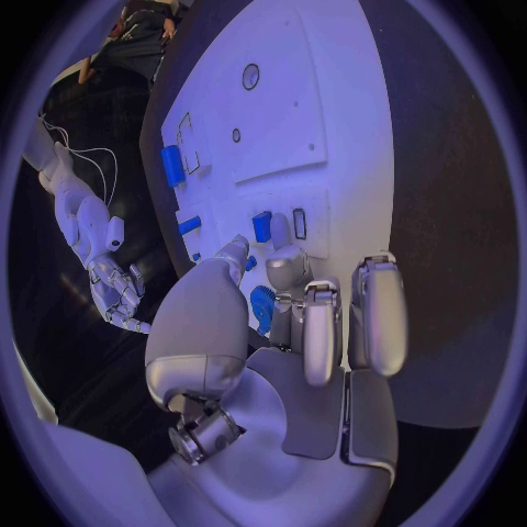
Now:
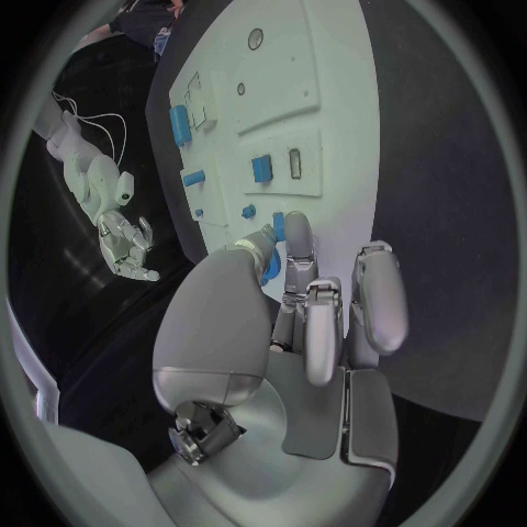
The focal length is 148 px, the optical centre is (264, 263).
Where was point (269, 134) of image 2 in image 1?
[270, 187]
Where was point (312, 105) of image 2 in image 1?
[318, 161]
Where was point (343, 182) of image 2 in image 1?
[350, 243]
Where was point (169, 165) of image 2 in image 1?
[164, 202]
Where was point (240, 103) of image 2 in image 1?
[237, 151]
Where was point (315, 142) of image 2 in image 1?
[322, 201]
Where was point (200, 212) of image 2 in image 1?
[197, 256]
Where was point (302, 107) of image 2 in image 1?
[307, 161]
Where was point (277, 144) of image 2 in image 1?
[279, 200]
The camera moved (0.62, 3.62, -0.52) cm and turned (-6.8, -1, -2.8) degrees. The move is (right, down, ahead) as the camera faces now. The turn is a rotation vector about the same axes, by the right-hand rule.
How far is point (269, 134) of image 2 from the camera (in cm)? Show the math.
Same point in image 1: (270, 187)
Lens distortion: too large to triangulate
Depth ≈ 14.1 cm
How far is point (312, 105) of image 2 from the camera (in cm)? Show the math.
Same point in image 1: (318, 161)
Lens distortion: too large to triangulate
Depth ≈ 9.7 cm
